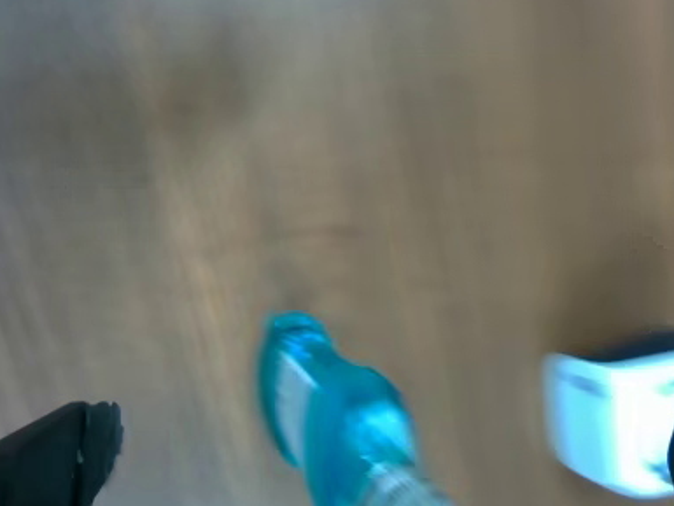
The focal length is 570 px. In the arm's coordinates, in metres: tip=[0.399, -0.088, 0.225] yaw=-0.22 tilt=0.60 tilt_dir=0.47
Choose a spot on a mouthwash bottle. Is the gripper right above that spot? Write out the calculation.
Mouthwash bottle: pixel (338, 419)
Where the gripper would land: (181, 262)
Gap right in the picture: about 0.043 m
Gap up in the picture: about -0.051 m
Picture right, in the arm's axes = (cos(yaw), sin(yaw)) = (cos(-0.22), sin(-0.22)) = (0.976, -0.218)
Picture up, in the arm's axes = (-sin(yaw), cos(yaw)) = (0.218, 0.976)
Move = gap right * picture right + gap up * picture up = 0.043 * (0.976, -0.218) + (-0.051) * (0.218, 0.976) = (0.031, -0.059) m
Goal = tip + move = (0.399, -0.088) + (0.031, -0.059) = (0.430, -0.147) m
Length of the move = sqrt(0.031^2 + (-0.059)^2) = 0.067 m
Lined up (within 0.02 m)? 0.067 >= 0.02, so no
